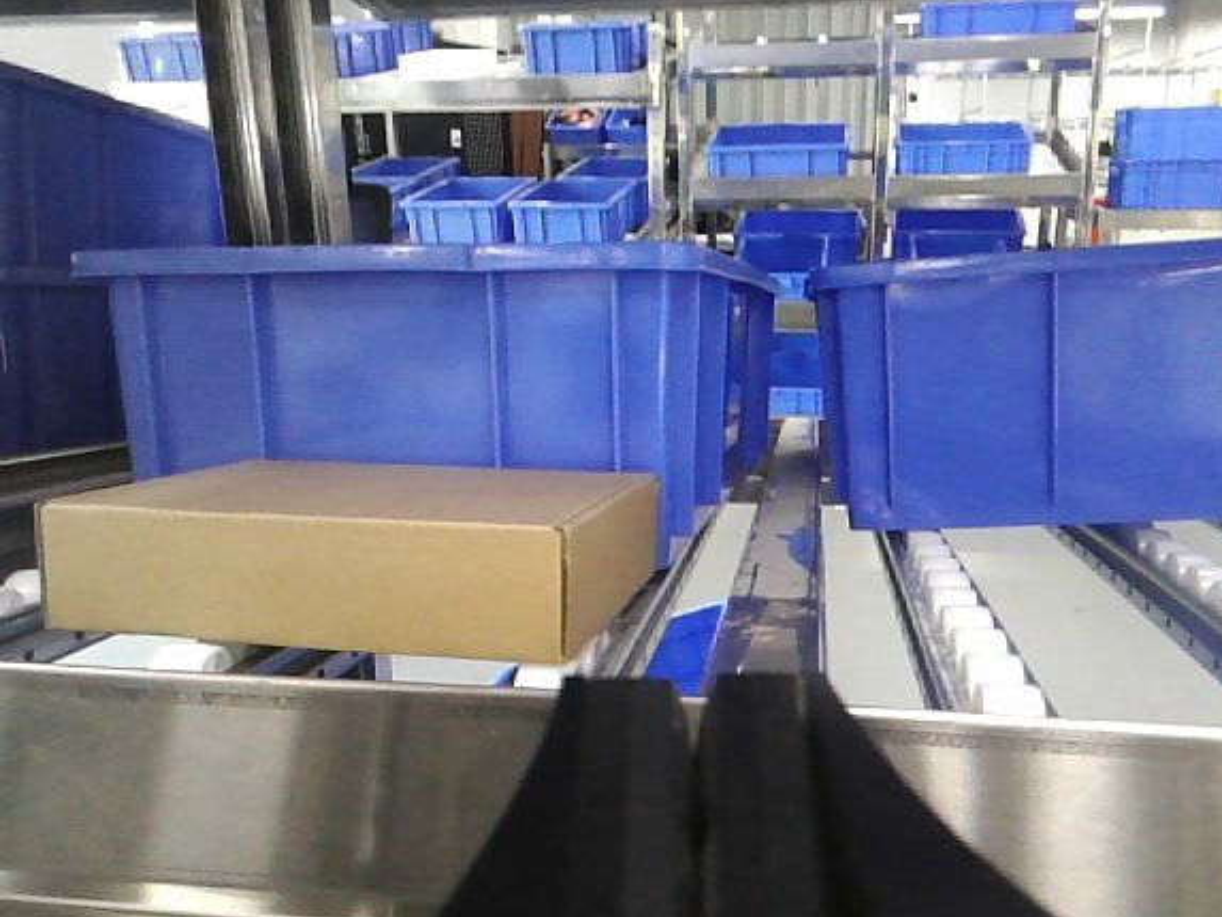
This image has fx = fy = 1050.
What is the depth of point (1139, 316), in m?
0.621
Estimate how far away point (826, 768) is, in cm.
9.4
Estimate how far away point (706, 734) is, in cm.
10.2
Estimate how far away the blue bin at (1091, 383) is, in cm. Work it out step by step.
Physical span ≈ 16.3 cm
Endpoints: (1087, 250), (1096, 521)
Span in the image = √((1096 − 1087)² + (521 − 250)²) = 271 px
Depth = focal length × physical span / span in the image = 1050 × 16.3 / 271 = 63.2 cm
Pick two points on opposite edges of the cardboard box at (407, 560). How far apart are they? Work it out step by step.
Physical span ≈ 26.3 cm
Endpoints: (42, 546), (653, 570)
Span in the image = √((653 − 42)² + (570 − 546)²) = 611 px
